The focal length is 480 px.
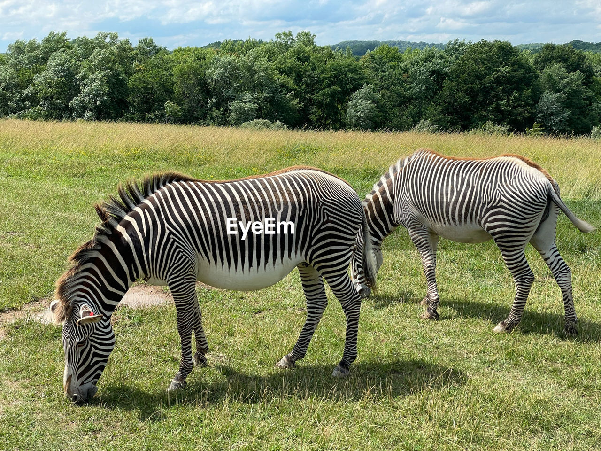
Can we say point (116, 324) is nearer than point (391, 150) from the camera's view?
Yes

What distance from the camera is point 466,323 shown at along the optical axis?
21.5 ft

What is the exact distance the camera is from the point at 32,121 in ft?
78.5

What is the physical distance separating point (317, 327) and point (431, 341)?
145 centimetres

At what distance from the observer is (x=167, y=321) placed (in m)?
6.23

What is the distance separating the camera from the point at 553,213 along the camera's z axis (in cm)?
632

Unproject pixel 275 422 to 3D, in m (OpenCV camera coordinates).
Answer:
(-0.22, 1.74, 4.23)

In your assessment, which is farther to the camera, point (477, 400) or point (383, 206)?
point (383, 206)

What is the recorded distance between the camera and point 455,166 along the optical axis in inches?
271

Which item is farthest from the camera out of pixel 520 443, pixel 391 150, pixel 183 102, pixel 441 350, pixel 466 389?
pixel 183 102

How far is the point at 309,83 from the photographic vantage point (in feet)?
183

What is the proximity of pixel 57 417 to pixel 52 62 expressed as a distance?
4297 centimetres

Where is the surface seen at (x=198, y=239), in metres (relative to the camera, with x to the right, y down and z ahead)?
(-0.99, 0.14, 4.66)

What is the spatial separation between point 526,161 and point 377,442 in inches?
178

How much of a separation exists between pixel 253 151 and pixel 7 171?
8.20 meters

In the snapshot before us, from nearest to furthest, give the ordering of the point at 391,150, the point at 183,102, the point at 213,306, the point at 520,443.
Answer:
1. the point at 520,443
2. the point at 213,306
3. the point at 391,150
4. the point at 183,102

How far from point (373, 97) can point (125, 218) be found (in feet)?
158

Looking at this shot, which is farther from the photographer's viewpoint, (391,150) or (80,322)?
(391,150)

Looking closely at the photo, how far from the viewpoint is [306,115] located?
181ft

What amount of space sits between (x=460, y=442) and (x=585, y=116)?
56720mm

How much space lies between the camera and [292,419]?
425 cm

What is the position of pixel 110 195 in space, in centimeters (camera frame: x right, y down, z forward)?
(-184, -29, 463)

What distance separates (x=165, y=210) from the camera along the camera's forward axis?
463 cm
